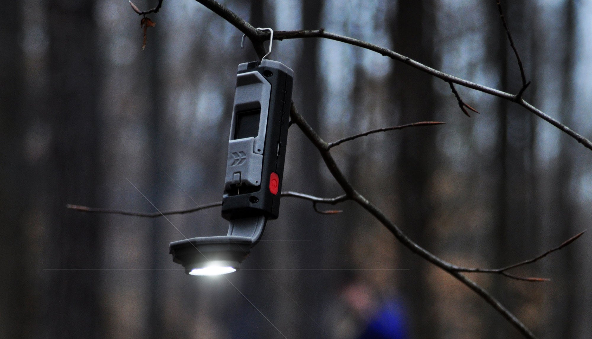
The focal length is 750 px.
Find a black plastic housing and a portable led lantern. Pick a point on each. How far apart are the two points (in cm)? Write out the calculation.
Black plastic housing: pixel (270, 150), depth ~ 56.5 cm
Portable led lantern: pixel (247, 168), depth ~ 55.3 cm
Gap in the image plane ~ 2.1 cm
Depth gap = 56.5 - 55.3 = 1.2 cm
Distance = sqrt(gap in the image plane**2 + depth gap**2) = sqrt(2.1**2 + 1.2**2) = 2.4 cm
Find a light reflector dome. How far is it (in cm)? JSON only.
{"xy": [213, 269], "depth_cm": 53.8}
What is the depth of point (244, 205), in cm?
55.1
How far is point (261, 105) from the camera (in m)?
0.574
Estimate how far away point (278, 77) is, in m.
0.587
